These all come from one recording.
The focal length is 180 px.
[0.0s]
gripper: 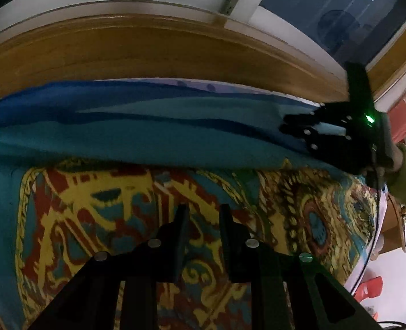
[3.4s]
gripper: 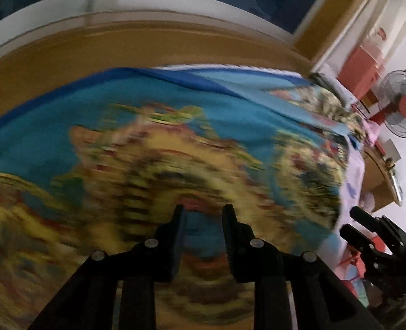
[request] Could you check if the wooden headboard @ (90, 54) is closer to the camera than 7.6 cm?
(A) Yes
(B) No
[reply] (B) No
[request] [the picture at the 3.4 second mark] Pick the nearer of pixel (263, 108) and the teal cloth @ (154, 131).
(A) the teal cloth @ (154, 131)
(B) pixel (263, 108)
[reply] (A) the teal cloth @ (154, 131)
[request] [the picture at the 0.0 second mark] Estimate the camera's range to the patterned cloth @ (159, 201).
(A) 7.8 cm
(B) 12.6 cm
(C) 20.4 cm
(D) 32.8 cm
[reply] (B) 12.6 cm
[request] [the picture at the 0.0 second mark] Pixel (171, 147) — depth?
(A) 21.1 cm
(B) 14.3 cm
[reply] (B) 14.3 cm
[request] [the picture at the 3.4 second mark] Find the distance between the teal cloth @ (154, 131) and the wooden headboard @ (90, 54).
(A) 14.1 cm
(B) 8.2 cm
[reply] (A) 14.1 cm
